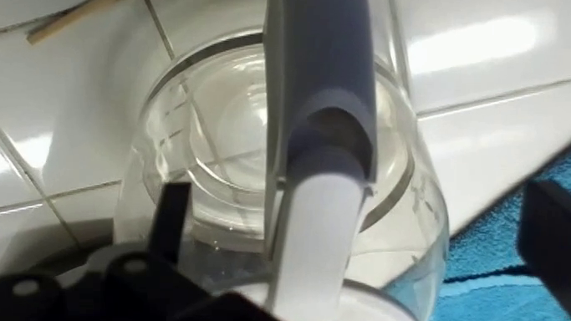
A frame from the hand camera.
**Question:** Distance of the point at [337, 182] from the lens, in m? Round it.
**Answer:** About 0.16 m from the camera.

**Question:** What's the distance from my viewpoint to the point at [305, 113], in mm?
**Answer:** I'd estimate 168 mm.

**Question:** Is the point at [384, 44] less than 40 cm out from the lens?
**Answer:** Yes

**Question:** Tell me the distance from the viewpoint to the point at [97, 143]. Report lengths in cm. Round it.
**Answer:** Somewhere near 34 cm.

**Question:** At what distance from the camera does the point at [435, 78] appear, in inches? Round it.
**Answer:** 13 in from the camera.

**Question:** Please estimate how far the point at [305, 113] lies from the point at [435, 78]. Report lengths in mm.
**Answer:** I'd say 174 mm.

